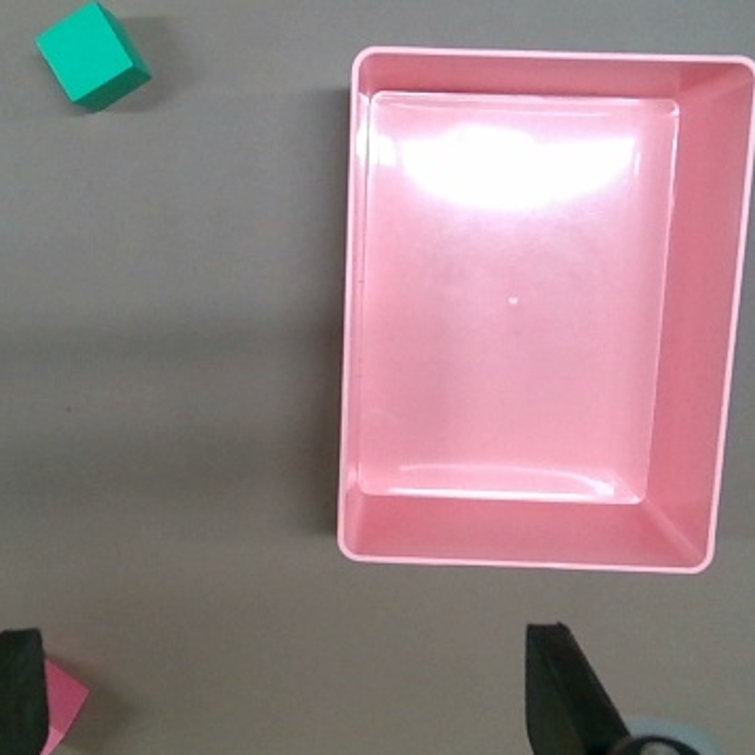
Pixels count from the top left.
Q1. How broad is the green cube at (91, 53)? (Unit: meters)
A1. about 0.054 meters

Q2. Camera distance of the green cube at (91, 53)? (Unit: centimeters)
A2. about 53.4 centimeters

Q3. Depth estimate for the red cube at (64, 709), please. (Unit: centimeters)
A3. about 63.4 centimeters

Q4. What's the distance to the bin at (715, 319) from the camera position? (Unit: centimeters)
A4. about 52.7 centimeters

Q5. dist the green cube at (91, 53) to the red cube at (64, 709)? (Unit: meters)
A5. about 0.491 meters

